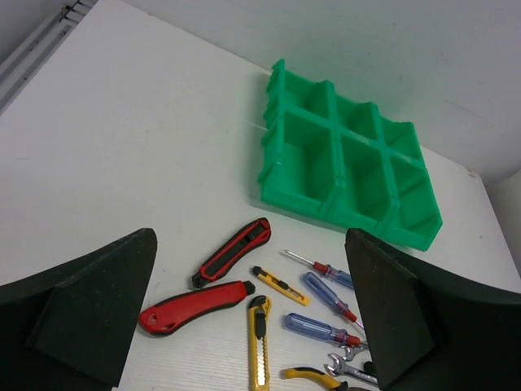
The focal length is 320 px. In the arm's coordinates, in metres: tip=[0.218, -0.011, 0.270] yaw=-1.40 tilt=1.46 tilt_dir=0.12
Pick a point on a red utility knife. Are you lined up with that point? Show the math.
Red utility knife: at (195, 305)
Where the gripper would land, going straight down: (159, 329)
Gap right in the picture: about 0.039 m
Gap up in the picture: about 0.031 m
Picture right, in the arm's axes = (cos(yaw), sin(yaw)) = (cos(-1.40), sin(-1.40)) = (0.170, -0.985)
Picture up, in the arm's axes = (-sin(yaw), cos(yaw)) = (0.985, 0.170)
Move = gap right * picture right + gap up * picture up = 0.039 * (0.170, -0.985) + 0.031 * (0.985, 0.170) = (0.037, -0.033) m
Target = tip + move = (0.218, -0.011) + (0.037, -0.033) = (0.255, -0.044) m
Length of the move = sqrt(0.037^2 + (-0.033)^2) = 0.050 m
Lined up (within 0.02 m)? 0.050 >= 0.02, so no
